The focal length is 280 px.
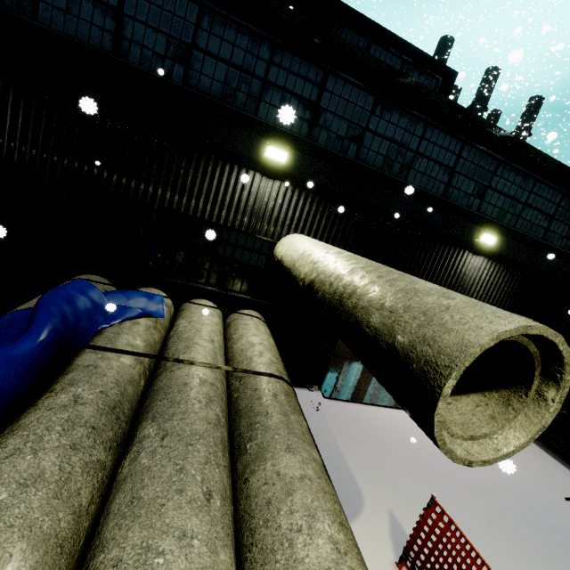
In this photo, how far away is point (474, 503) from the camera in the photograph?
18.4ft

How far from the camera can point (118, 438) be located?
2764 millimetres

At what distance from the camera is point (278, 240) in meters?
6.62

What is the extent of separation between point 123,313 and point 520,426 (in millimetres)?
4754

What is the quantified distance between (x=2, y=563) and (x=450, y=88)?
1344cm

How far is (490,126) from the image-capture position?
6887 millimetres

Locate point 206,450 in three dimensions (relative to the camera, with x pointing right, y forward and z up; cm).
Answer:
(-72, 261, -151)

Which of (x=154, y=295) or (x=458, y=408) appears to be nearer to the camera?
(x=458, y=408)

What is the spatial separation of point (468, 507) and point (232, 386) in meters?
5.27

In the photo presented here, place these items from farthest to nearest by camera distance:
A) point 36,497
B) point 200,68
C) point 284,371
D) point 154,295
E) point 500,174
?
point 500,174, point 200,68, point 154,295, point 284,371, point 36,497

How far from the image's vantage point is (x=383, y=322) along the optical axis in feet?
7.79

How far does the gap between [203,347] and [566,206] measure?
10.9 meters

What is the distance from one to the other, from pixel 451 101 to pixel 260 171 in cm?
466

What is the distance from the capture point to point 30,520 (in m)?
1.75

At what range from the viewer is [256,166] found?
6.08m

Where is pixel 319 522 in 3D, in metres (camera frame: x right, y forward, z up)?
(0.27, 2.26, -1.88)

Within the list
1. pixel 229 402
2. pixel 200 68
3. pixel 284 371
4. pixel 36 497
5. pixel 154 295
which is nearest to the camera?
pixel 36 497

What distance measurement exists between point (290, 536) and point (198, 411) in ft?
4.66

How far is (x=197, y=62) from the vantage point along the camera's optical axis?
548 cm

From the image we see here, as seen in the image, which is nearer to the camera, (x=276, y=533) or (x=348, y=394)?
(x=276, y=533)

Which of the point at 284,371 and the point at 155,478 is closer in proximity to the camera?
the point at 155,478

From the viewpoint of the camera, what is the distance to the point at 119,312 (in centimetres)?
432

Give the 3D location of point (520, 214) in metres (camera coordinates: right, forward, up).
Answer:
(6.72, 8.13, 2.02)
